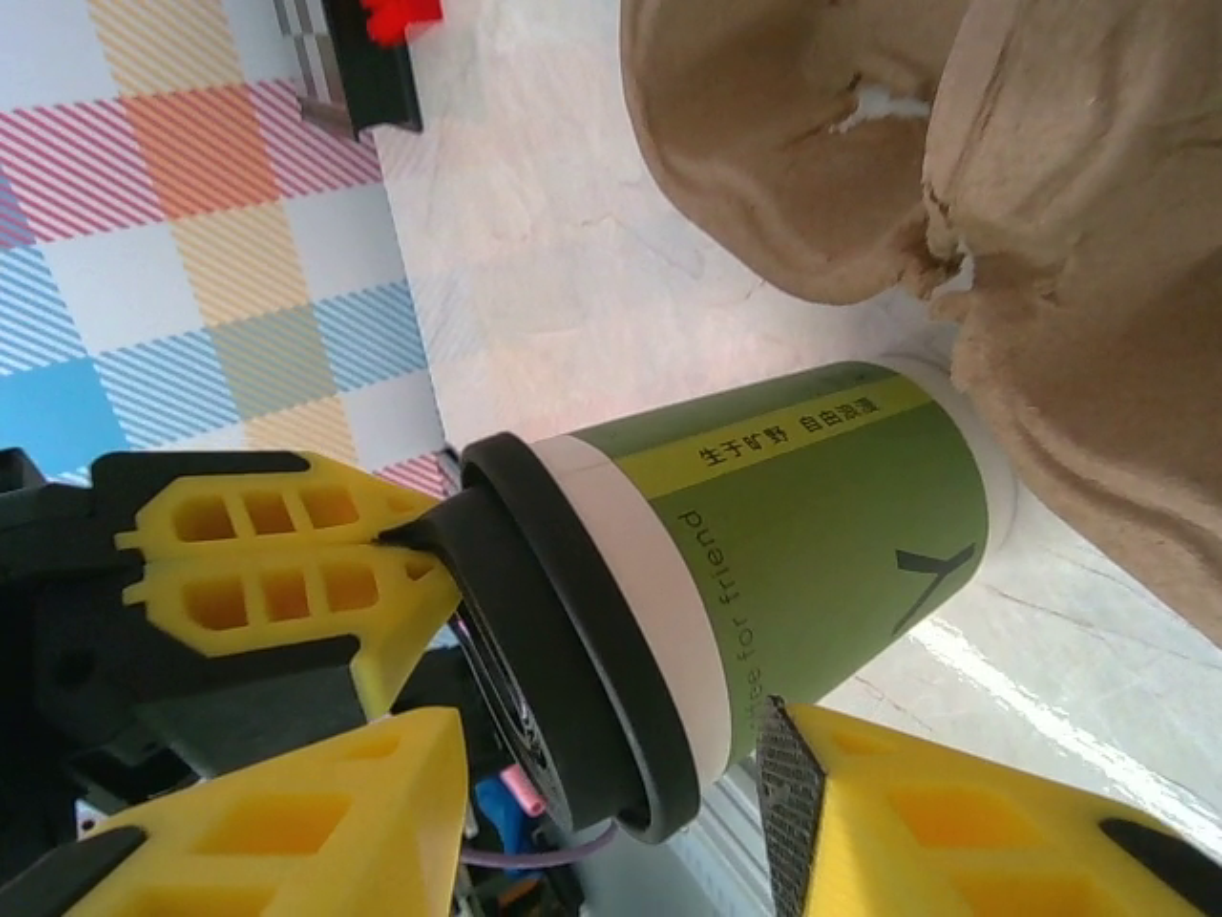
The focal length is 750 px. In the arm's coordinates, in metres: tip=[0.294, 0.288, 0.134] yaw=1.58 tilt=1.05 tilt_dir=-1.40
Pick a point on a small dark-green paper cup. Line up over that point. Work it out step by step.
Small dark-green paper cup: pixel (802, 535)
Spot straight below the gripper: (1164, 454)
Offset right in the image ≈ -0.026 m
Offset up in the image ≈ -0.010 m
Image right, in the arm's axes = (cos(yaw), sin(yaw)) = (cos(1.58), sin(1.58)) = (-0.009, 1.000)
Image up, in the arm's axes = (-sin(yaw), cos(yaw)) = (-1.000, -0.009)
Move = offset right * image right + offset up * image up = -0.026 * (-0.009, 1.000) + (-0.010) * (-1.000, -0.009) = (0.010, -0.026) m
New position = tip + move = (0.294, 0.288) + (0.010, -0.026) = (0.304, 0.262) m
Length of the move = sqrt(0.010^2 + (-0.026)^2) = 0.028 m
Lined up before moving (within 0.02 m)? 0.028 >= 0.02, so no
